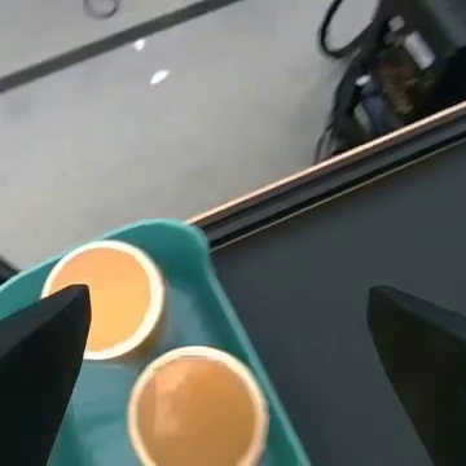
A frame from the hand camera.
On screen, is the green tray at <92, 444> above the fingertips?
no
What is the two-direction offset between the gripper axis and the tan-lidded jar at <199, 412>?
6 millimeters to the left, 77 millimeters down
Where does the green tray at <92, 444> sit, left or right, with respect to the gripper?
left
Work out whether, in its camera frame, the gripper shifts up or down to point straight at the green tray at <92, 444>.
down
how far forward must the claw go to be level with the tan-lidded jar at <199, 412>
48 millimeters
